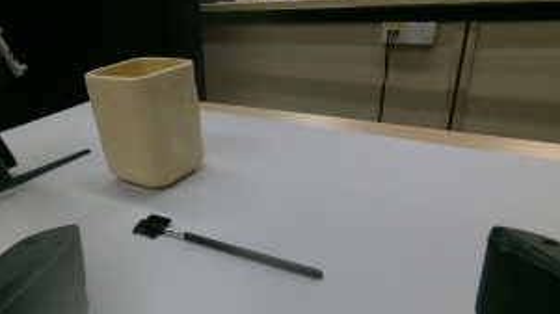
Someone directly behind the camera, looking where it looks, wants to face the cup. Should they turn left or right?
left
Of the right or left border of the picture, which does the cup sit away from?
right
